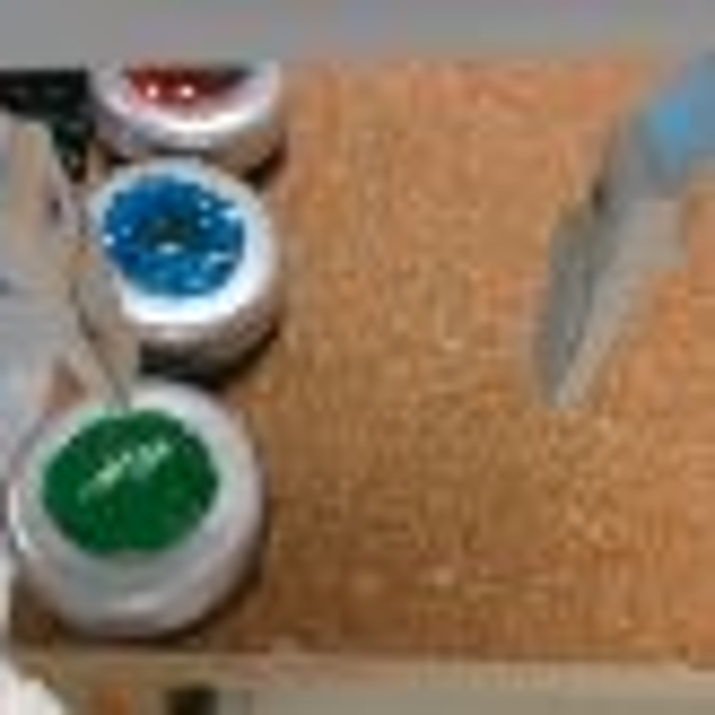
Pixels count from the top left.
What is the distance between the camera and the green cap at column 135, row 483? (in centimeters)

Looks like 23.4 centimeters.

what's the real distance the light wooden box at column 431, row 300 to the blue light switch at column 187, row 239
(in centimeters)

That's roughly 9.2 centimeters.

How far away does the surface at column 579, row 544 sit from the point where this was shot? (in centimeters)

28.4 centimeters.

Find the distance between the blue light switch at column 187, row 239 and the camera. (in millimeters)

The depth is 275 millimeters.

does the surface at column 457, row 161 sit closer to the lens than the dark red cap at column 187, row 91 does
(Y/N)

N

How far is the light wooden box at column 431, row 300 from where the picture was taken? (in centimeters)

About 32.3 centimeters.

